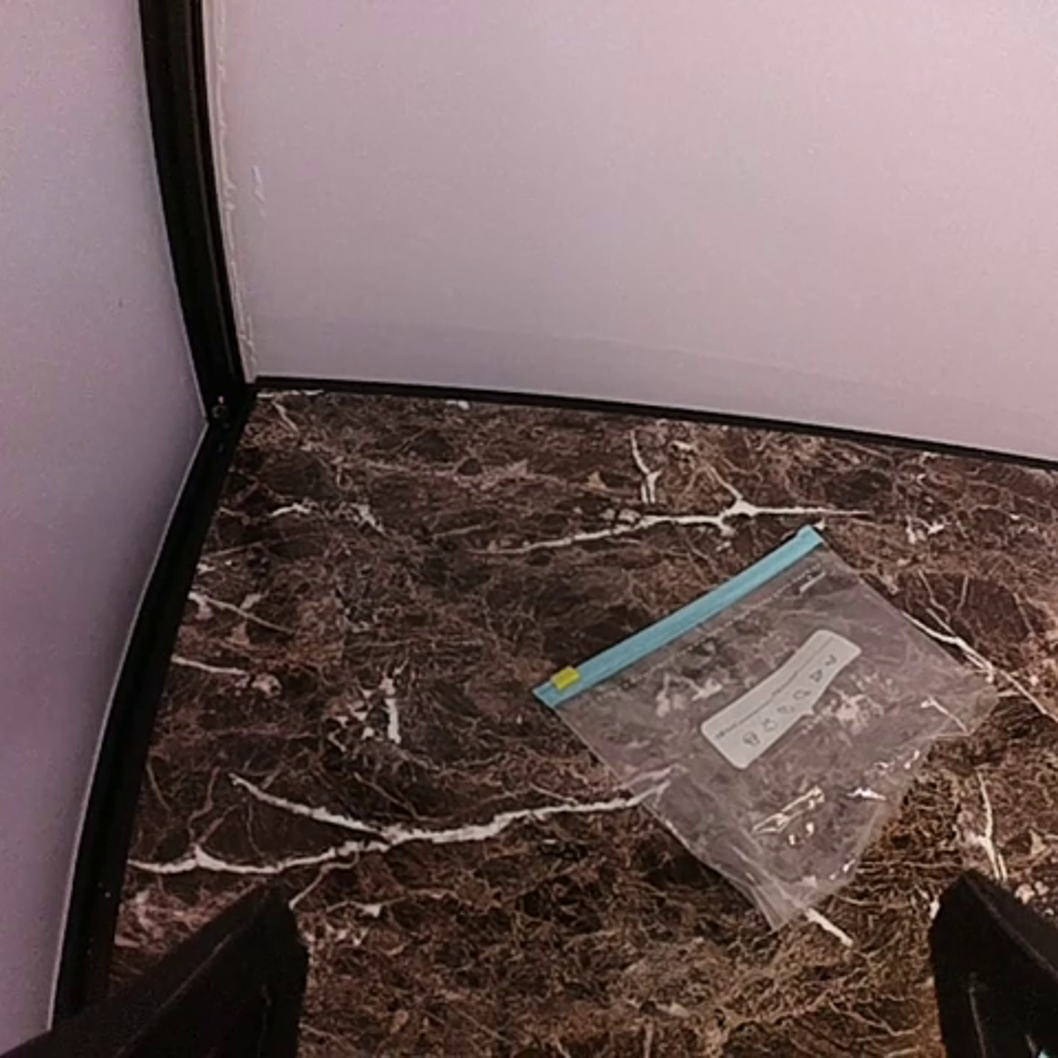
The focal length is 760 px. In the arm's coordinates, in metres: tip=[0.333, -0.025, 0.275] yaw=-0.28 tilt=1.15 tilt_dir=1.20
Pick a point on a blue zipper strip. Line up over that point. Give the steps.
Blue zipper strip: at (569, 682)
Spot straight below the gripper: (502, 1035)
Gap right in the image ≈ 0.027 m
Gap up in the image ≈ 0.189 m
Image right, in the arm's axes = (cos(yaw), sin(yaw)) = (cos(-0.28), sin(-0.28)) = (0.961, -0.276)
Image up, in the arm's axes = (-sin(yaw), cos(yaw)) = (0.276, 0.961)
Move = gap right × image right + gap up × image up = 0.027 × (0.961, -0.276) + 0.189 × (0.276, 0.961) = (0.078, 0.174) m
Target = tip + move = (0.333, -0.025) + (0.078, 0.174) = (0.411, 0.149) m
Distance to move = √(0.078² + 0.174²) = 0.191 m
Lined up already (within 0.02 m)? 0.191 ≥ 0.02, so no
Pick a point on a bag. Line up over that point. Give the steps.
Bag: at (770, 717)
Spot straight below the gripper: (502, 1035)
Gap right in the image ≈ 0.138 m
Gap up in the image ≈ 0.172 m
Image right, in the arm's axes = (cos(yaw), sin(yaw)) = (cos(-0.28), sin(-0.28)) = (0.961, -0.276)
Image up, in the arm's axes = (-sin(yaw), cos(yaw)) = (0.276, 0.961)
Move = gap right × image right + gap up × image up = 0.138 × (0.961, -0.276) + 0.172 × (0.276, 0.961) = (0.180, 0.127) m
Target = tip + move = (0.333, -0.025) + (0.180, 0.127) = (0.513, 0.102) m
Distance to move = √(0.180² + 0.127²) = 0.220 m
Lined up already (within 0.02 m)? 0.220 ≥ 0.02, so no
